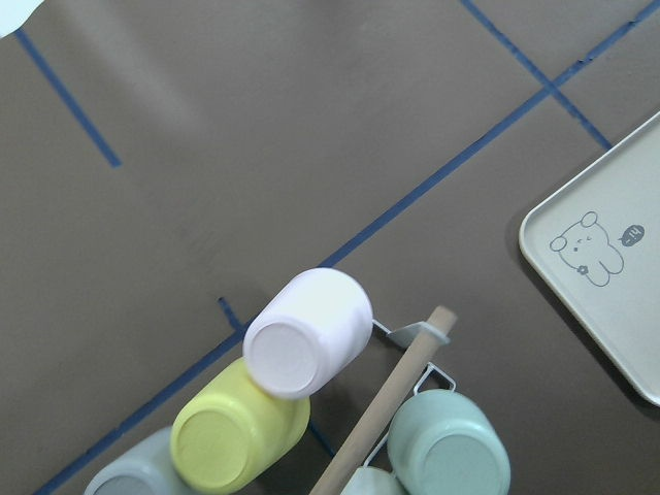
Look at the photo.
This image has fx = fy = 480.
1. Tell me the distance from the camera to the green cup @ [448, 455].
Approximately 0.297 m
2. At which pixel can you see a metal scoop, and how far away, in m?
I can't tell, because I don't see any metal scoop.
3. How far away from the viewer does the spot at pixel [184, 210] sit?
Approximately 0.465 m
